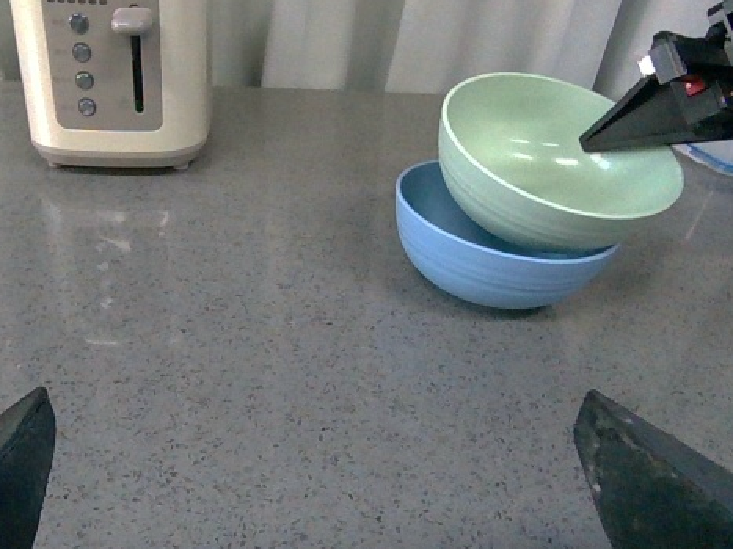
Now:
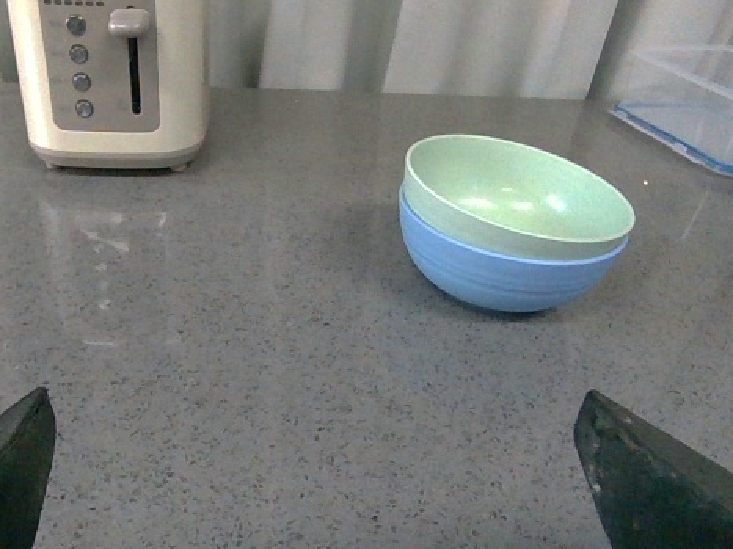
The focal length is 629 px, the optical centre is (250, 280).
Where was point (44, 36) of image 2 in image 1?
[47, 35]
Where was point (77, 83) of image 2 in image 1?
[80, 82]
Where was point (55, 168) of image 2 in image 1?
[58, 167]
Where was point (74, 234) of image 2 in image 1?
[77, 233]
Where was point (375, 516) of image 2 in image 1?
[380, 517]
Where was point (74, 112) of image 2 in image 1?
[77, 110]
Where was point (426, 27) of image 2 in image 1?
[428, 27]
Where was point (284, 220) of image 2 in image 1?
[287, 219]
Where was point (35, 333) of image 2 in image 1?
[37, 332]
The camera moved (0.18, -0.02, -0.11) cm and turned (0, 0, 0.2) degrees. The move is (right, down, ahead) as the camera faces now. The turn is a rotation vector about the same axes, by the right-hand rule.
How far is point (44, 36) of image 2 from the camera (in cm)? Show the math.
Same point in image 1: (47, 35)
Lens distortion: small
Corrected for the turn = (47, 35) rotated by (0, 0, -0.2) degrees = (46, 36)
Shift in x = 46 - 44 = 2 px, too small to triangulate
Depth by eye ≈ 46.3 cm
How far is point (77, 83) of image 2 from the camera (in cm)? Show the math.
Same point in image 1: (80, 82)
Lens distortion: small
Corrected for the turn = (80, 82) rotated by (0, 0, -0.2) degrees = (79, 83)
Shift in x = 79 - 77 = 2 px, too small to triangulate
Depth by eye ≈ 48.2 cm
